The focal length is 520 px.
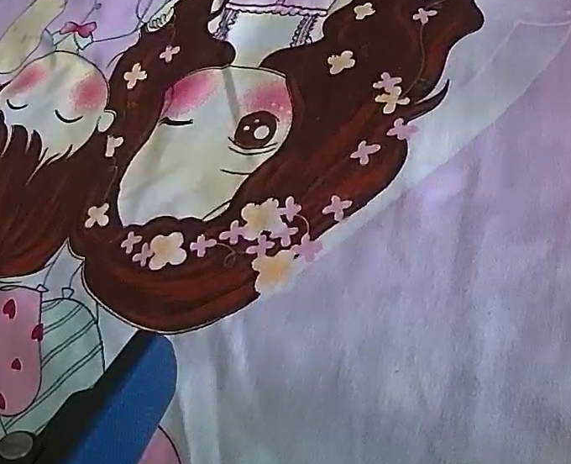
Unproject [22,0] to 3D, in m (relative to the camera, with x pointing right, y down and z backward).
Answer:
(-0.202, -0.160, -0.317)

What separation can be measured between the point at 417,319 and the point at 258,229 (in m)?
0.069

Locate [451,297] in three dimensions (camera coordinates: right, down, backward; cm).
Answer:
(5.4, 2.2, -16.4)

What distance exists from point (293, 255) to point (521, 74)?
4.60 inches

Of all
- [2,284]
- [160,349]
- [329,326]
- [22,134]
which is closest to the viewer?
[160,349]

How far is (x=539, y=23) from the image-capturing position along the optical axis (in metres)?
0.192

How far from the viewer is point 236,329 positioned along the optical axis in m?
0.183

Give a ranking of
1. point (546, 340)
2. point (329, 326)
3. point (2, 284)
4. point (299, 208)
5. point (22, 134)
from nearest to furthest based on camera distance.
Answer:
point (546, 340), point (329, 326), point (299, 208), point (2, 284), point (22, 134)

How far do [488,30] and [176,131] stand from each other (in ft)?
0.479

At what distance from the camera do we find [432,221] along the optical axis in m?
0.176

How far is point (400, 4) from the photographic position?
0.720ft

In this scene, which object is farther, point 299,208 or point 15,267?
point 15,267

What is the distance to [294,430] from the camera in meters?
0.163

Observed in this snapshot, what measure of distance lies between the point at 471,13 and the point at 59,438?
0.724 ft

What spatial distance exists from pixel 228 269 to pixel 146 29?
0.493ft

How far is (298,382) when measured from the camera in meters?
0.169

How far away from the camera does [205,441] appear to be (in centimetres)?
17.0

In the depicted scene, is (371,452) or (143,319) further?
(143,319)

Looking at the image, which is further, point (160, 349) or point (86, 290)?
point (86, 290)

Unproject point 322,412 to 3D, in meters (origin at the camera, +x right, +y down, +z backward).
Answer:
(0.011, 0.059, -0.163)

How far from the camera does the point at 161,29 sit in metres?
0.257

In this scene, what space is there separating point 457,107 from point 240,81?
9.8 cm

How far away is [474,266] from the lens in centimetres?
16.5
